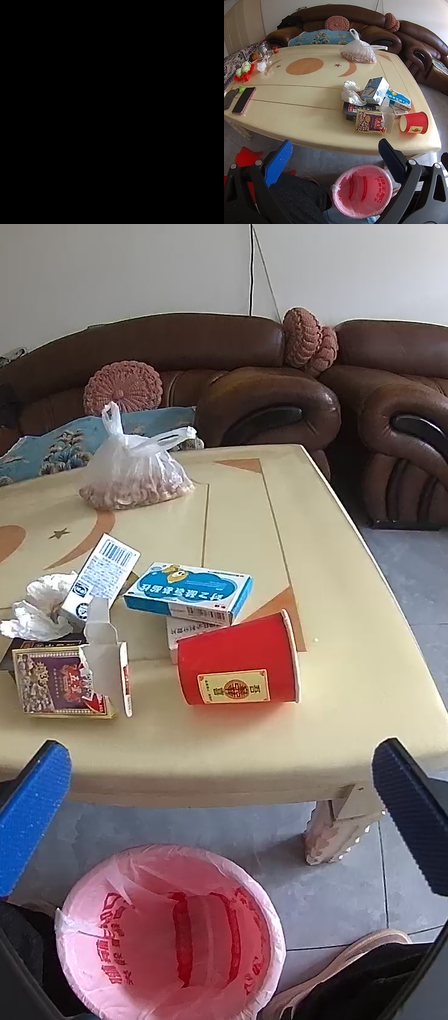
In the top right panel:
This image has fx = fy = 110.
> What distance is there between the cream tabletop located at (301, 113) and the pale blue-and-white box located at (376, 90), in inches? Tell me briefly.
Looks like 9.4 inches.
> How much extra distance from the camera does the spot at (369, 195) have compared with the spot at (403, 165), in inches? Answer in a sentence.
It's 15.0 inches farther away.
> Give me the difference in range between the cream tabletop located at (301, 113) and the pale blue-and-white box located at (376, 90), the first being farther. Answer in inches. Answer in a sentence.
The gap is 1.7 inches.
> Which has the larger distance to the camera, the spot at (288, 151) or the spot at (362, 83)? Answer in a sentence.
The spot at (362, 83) is deeper.
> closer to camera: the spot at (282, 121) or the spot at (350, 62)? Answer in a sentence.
That's the spot at (282, 121).
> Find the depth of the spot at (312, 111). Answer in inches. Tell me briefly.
Roughly 13.1 inches from the viewpoint.
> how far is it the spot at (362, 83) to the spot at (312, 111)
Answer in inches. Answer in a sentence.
It comes to 9.2 inches.
